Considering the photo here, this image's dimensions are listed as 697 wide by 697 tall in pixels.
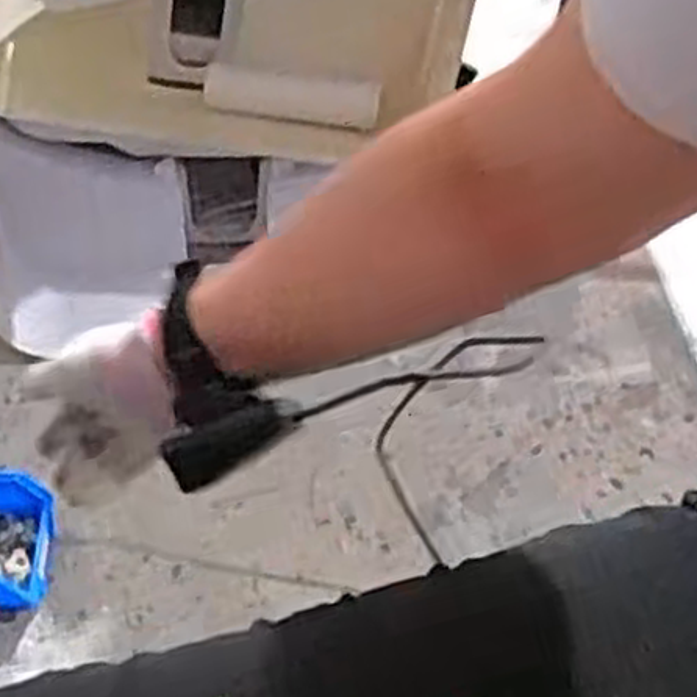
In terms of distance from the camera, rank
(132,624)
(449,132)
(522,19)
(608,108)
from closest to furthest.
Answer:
(608,108), (449,132), (132,624), (522,19)

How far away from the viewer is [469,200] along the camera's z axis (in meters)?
0.467

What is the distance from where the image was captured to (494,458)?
104.3 cm

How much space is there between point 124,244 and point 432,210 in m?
0.691

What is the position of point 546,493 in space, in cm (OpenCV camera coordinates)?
(17.5, 13.0, 103.6)

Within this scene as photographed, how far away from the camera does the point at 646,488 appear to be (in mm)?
1047

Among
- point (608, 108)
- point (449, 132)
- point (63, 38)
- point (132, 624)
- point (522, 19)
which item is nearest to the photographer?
point (608, 108)

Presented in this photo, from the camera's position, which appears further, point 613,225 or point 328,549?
point 328,549

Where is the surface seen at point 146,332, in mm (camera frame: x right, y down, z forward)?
(-108, -9, 586)

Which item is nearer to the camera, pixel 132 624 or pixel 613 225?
pixel 613 225

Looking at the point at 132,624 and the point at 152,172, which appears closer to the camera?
the point at 132,624

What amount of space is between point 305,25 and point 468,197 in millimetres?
639

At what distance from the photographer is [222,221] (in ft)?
3.875

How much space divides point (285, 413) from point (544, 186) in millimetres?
175

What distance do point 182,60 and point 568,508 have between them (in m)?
0.576

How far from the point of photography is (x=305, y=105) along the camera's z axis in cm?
106.2

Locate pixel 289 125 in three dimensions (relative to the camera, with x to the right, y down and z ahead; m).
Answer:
(-0.057, -0.211, 1.061)

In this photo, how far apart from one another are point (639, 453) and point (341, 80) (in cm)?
43.9

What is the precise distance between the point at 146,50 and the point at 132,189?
140mm

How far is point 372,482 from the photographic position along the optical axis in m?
1.016

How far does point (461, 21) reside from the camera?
0.988 m

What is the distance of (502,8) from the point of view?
1459 mm

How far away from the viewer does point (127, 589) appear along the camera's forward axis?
94.2 cm
